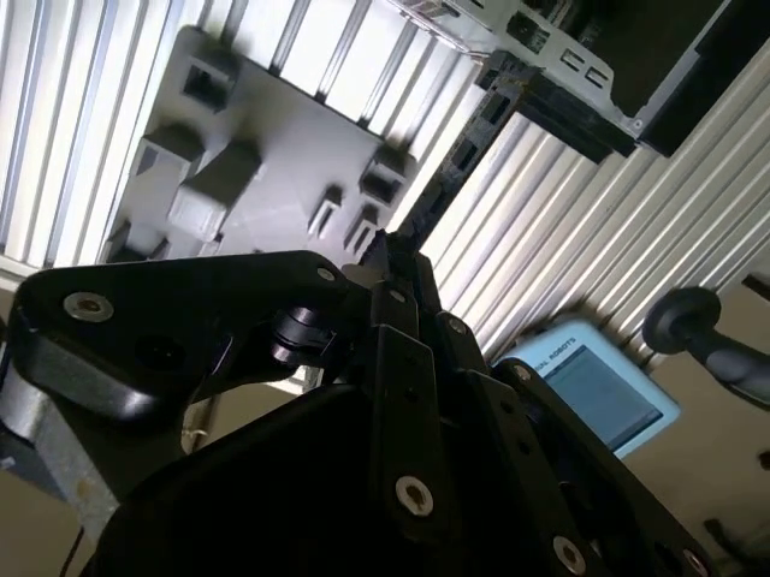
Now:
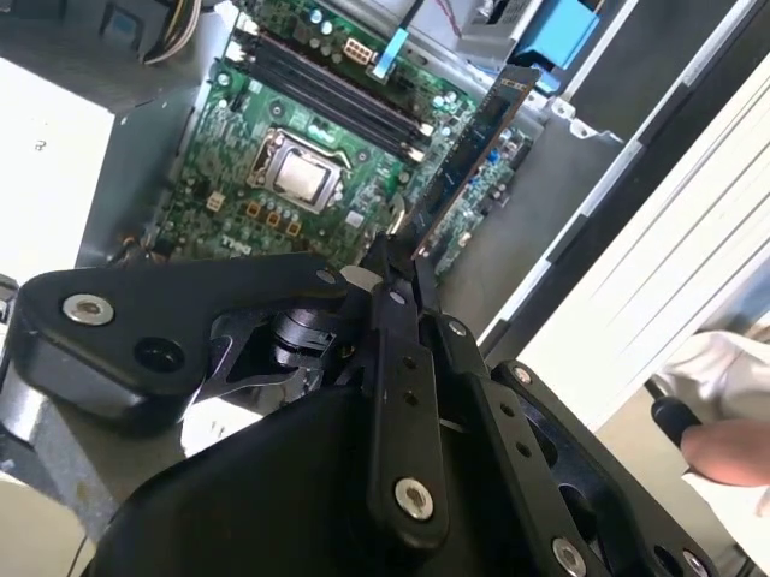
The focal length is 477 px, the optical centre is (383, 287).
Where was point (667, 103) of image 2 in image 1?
out of view
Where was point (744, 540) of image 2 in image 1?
out of view
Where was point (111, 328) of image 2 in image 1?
on the gripper
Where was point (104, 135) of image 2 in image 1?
out of view
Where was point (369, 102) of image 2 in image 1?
out of view
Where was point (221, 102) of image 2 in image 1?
out of view
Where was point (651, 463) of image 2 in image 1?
[702, 415]
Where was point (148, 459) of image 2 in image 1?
on the gripper
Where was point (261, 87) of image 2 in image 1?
out of view
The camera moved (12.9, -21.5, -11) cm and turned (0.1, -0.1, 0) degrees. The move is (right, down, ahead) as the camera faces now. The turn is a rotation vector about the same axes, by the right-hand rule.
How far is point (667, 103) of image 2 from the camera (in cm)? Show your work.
In image 1: out of view, so can't triangulate
Estimated depth ≈ 23.6 cm
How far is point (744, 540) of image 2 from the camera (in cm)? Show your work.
In image 1: out of view, so can't triangulate
Estimated depth ≈ 73.7 cm
